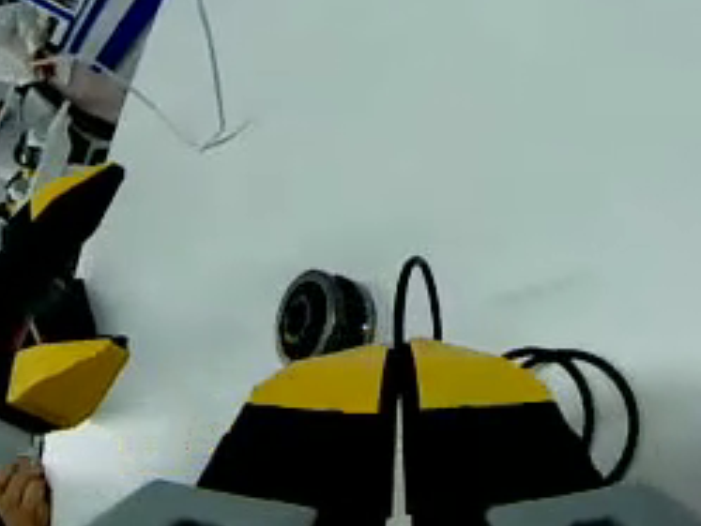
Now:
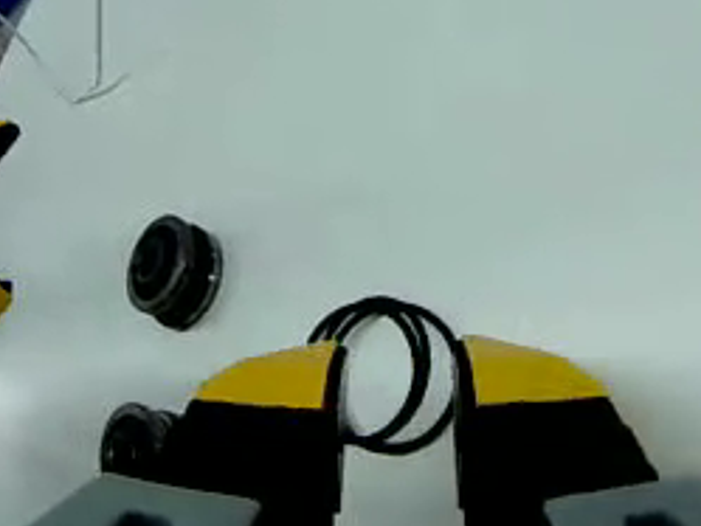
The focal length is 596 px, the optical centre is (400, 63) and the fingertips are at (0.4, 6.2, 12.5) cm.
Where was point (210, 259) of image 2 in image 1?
[362, 312]
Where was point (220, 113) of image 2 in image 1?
[350, 152]
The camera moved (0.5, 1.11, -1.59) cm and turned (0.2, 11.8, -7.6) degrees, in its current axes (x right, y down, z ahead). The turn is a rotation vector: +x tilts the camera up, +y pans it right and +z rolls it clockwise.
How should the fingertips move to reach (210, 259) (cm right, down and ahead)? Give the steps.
Match in image 1: (362, 312)
Lens distortion: large, but it has little effect on this depth
With the camera's turn undone = (362, 312) rotated by (-0.2, -11.8, 7.6) degrees = (201, 309)
Shift in y = 309 - 259 = 50 px
Pixels from centre = 309 - 63 = 246 px
Depth = (focal length × move down - pixels from centre × move ahead) / shift = (596 × 1.11 - 246 × (-1.59)) / 50 = (661.56 - (-391.14)) / 50 = 1052.7 / 50 = 21.1 cm
Right of the camera ≈ -7.2 cm
Down from the camera ≈ 7.5 cm
Offset = (right, down, depth) - fingertips = (-7.2, 7.5, 21.1) - (0.4, 6.2, 12.5) = (-7.6, 1.3, 8.6) cm
Between the fingers? no
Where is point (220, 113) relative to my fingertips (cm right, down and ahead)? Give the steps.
Match in image 1: (350, 152)
Lens distortion: small
With the camera's turn undone = (350, 152) rotated by (-0.2, -11.8, 7.6) degrees = (210, 142)
Shift in y = 142 - 113 = 29 px
Pixels from centre = 142 - 63 = 79 px
Depth = (focal length × move down - pixels from centre × move ahead) / shift = (596 × 1.11 - 79 × (-1.59)) / 29 = (661.56 - (-125.61)) / 29 = 787.17 / 29 = 27.1 cm
Right of the camera ≈ -8.5 cm
Down from the camera ≈ 2.4 cm
Offset = (right, down, depth) - fingertips = (-8.5, 2.4, 27.1) - (0.4, 6.2, 12.5) = (-8.9, -3.8, 14.6) cm
Between the fingers? no
